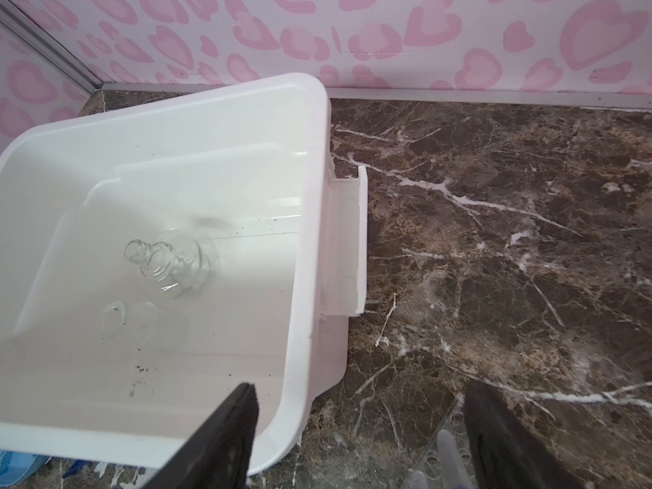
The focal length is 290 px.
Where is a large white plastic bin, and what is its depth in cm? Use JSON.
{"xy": [213, 164], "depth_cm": 30.1}
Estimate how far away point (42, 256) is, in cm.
29.0
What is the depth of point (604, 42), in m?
0.317
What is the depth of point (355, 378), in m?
0.298
